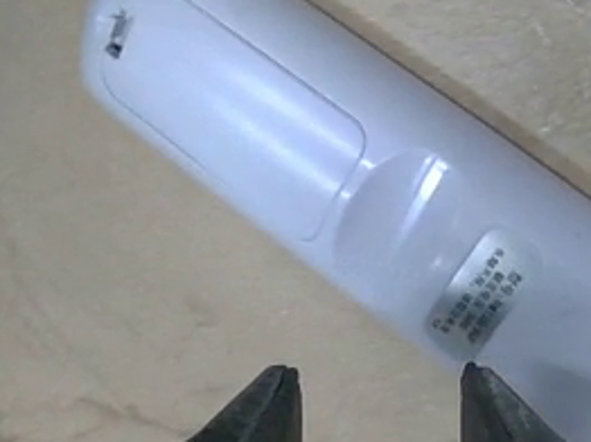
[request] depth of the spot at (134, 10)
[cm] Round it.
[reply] The depth is 19 centimeters.
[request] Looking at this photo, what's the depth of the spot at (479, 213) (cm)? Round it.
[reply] It's roughly 16 centimeters from the lens.
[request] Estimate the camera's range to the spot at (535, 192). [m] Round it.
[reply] 0.16 meters from the camera.
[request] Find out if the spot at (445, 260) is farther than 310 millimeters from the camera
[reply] No.
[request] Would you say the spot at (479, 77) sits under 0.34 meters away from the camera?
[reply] Yes.
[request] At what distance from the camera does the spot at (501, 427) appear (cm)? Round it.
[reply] 11 centimeters or so.
